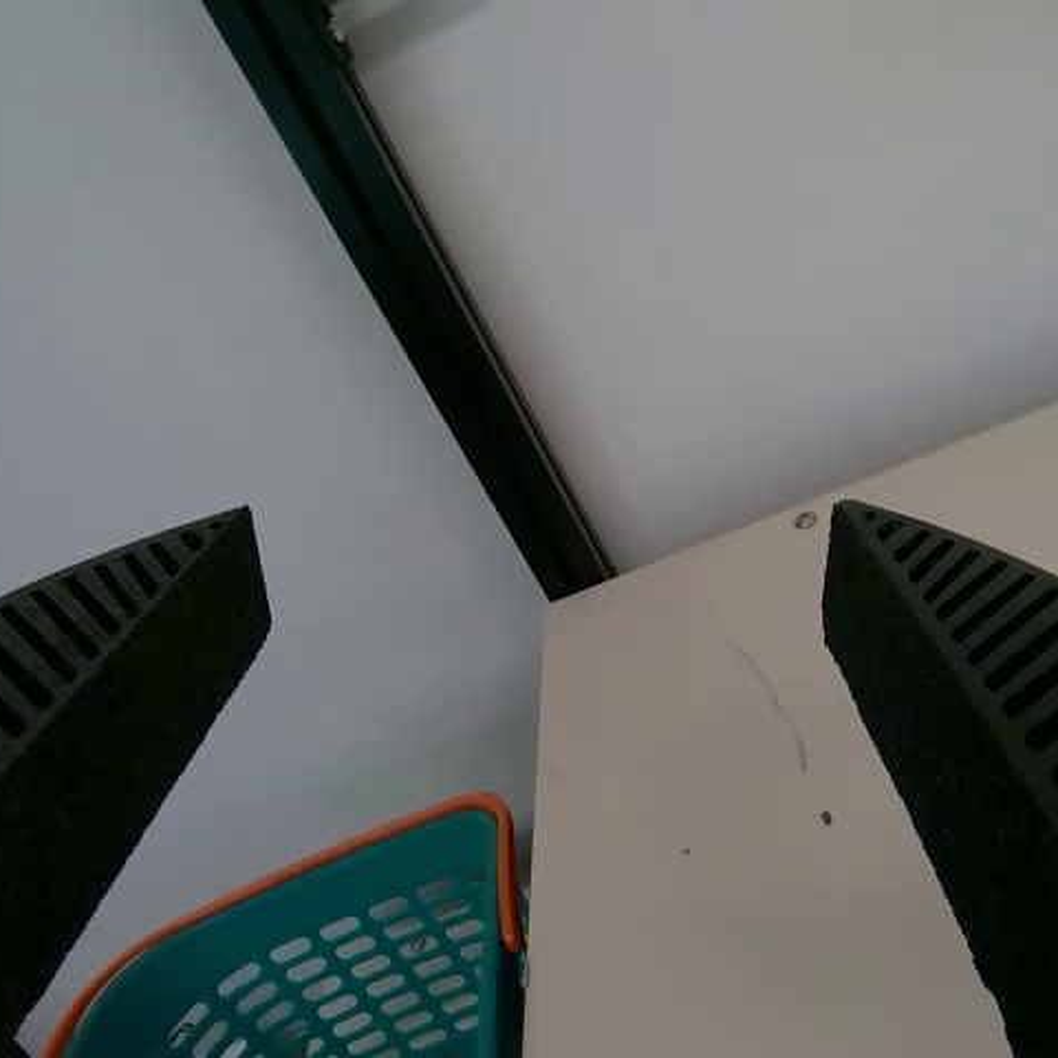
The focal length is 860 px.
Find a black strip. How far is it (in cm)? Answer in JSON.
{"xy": [281, 42], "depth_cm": 41.4}
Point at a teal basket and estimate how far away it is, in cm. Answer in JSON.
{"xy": [373, 957], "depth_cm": 54.0}
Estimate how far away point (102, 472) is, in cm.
55.1
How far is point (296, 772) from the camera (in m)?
0.677
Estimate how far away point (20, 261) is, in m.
0.486
